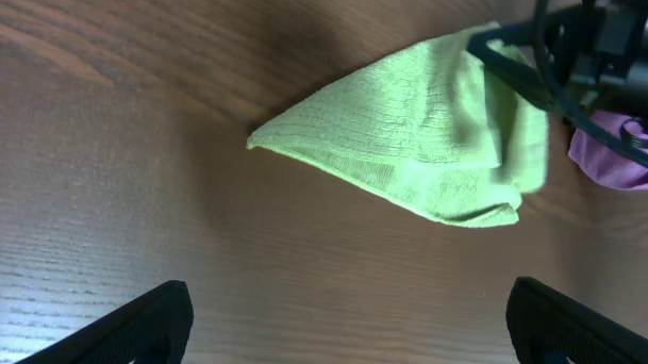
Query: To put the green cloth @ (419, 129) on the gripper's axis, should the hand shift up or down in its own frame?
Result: Down
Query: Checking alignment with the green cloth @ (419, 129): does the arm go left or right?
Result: Right
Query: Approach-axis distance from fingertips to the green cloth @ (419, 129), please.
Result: About 0.242 m
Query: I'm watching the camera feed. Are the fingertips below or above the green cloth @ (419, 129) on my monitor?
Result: Below
